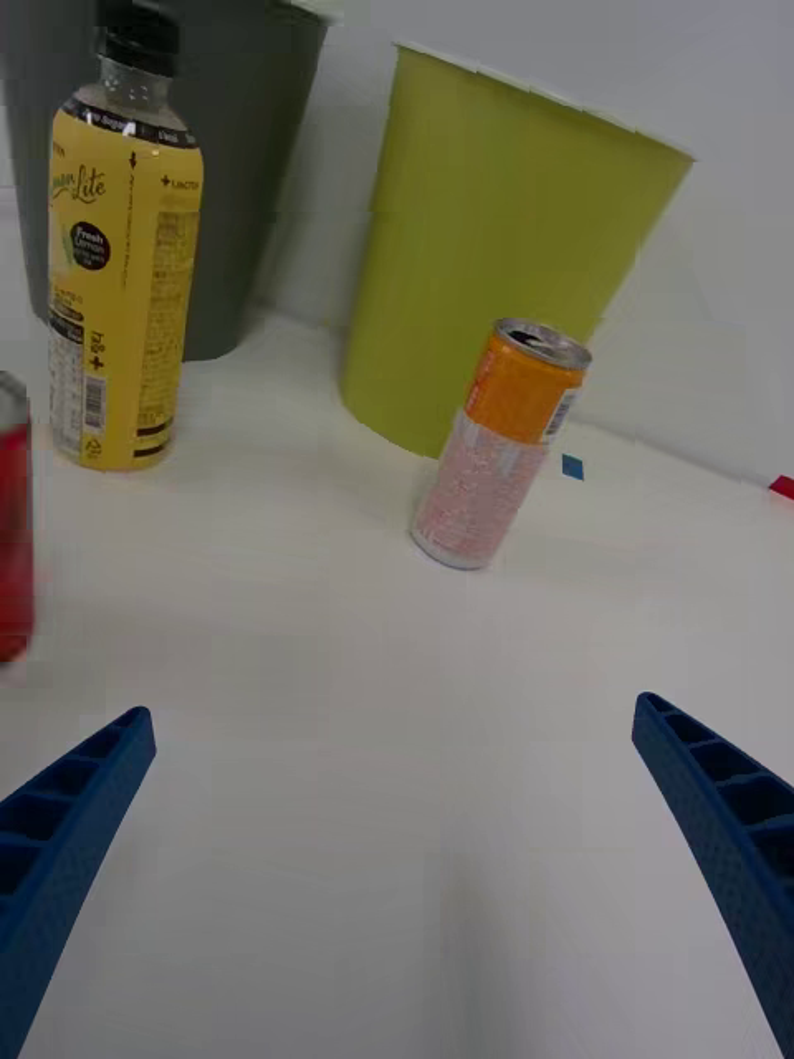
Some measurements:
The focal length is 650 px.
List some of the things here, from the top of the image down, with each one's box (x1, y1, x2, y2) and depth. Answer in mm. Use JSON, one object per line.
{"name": "yellow bottle", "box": [50, 0, 203, 470], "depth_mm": 267}
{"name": "dark gray bin", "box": [0, 0, 328, 359], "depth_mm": 370}
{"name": "green bin", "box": [342, 45, 691, 457], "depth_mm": 363}
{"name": "orange and pink can", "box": [412, 318, 592, 569], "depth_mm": 307}

